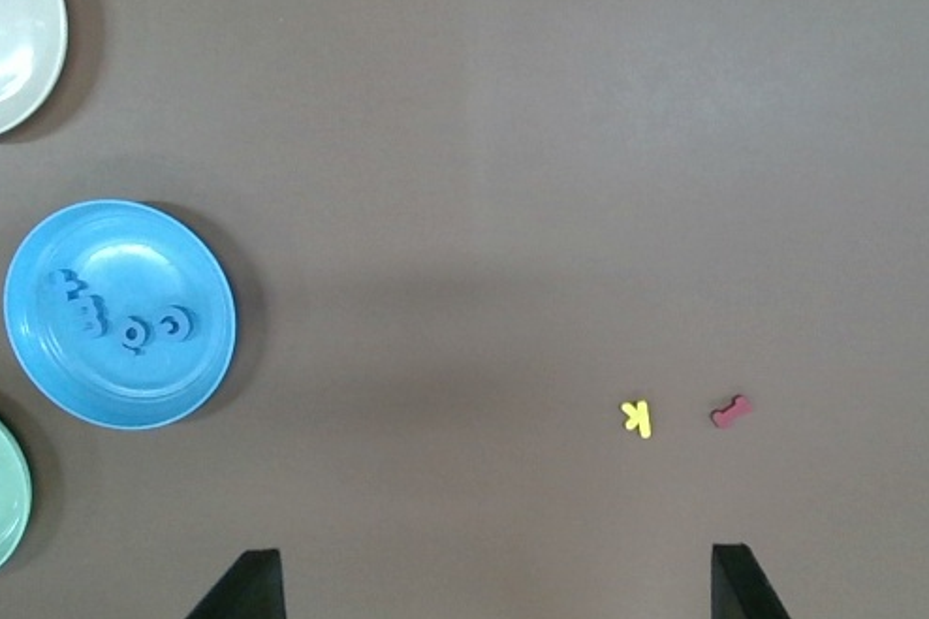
Let's figure out how wide the blue plate at (x=117, y=300) is. Round it. Tell me briefly. Answer: I'd say 20 centimeters.
